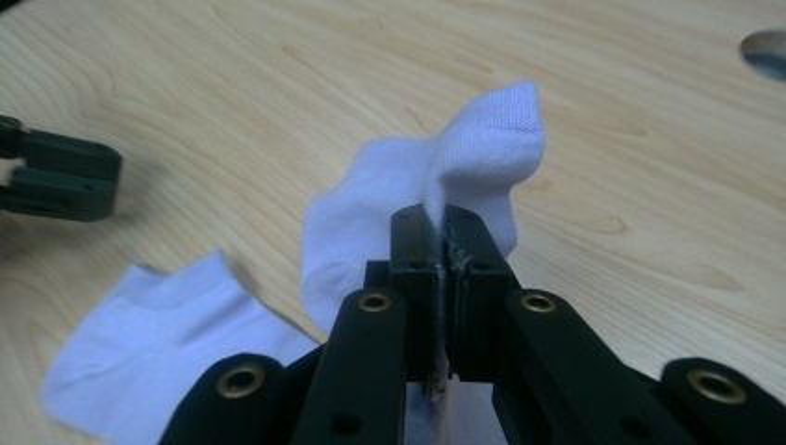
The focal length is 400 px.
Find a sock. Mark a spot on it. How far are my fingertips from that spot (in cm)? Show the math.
Where the fingertips would meet: at (424, 245), depth ~ 11.2 cm
Sock: at (173, 321), depth ~ 19.0 cm
Forward = object depth - fingertip depth = 19.0 - 11.2 = 7.8 cm
Right of the fingertips ~ -11.3 cm
Down from the fingertips ~ 4.1 cm
Distance = sqrt(forward**2 + right**2 + down**2) = sqrt(7.8**2 + (-11.3)**2 + 4.1**2) = 14.3 cm
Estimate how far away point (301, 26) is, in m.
0.309
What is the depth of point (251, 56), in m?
0.296
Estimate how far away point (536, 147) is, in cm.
9.6
